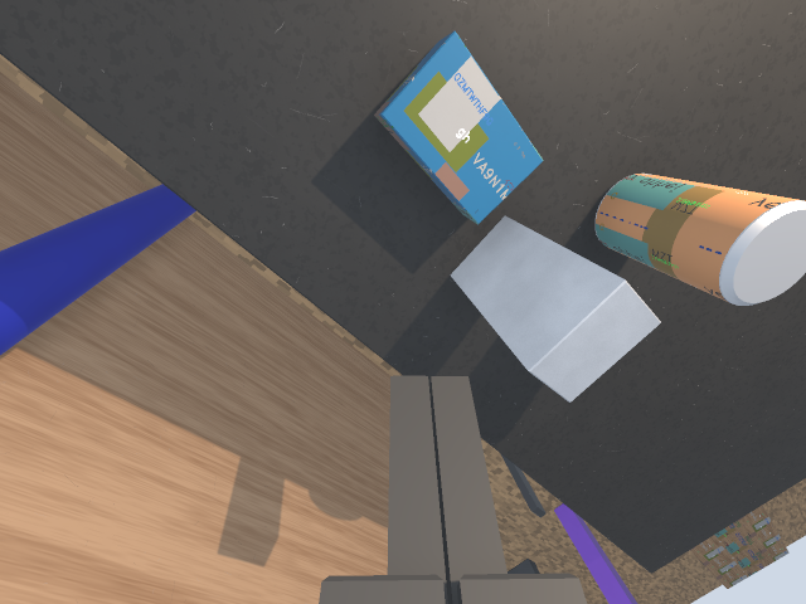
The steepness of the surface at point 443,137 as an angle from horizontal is 0 deg.
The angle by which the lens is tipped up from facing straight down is 29 deg.
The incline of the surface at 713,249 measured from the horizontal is 90 deg.
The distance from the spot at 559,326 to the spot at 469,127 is 5.3 inches.
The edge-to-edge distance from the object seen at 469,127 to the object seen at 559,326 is 1.1 inches.
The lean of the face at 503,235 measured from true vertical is 0 deg.
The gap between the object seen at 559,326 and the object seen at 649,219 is 2.2 inches.
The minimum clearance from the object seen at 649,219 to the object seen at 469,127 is 3.4 inches.
